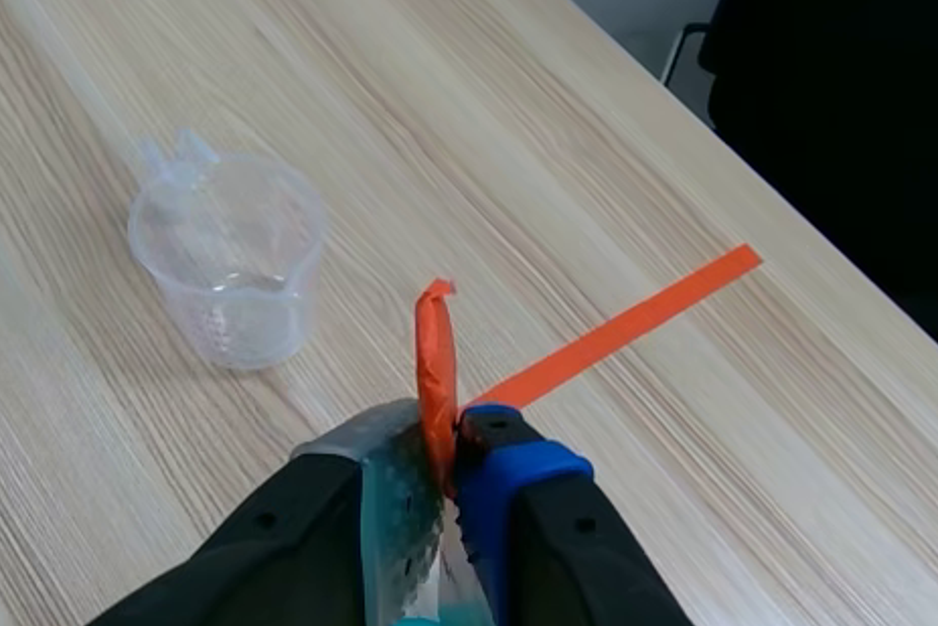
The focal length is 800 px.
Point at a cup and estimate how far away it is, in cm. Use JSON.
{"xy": [223, 227], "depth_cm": 45.6}
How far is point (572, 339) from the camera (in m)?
0.502
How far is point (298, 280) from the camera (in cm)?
38.0
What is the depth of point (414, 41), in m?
0.605
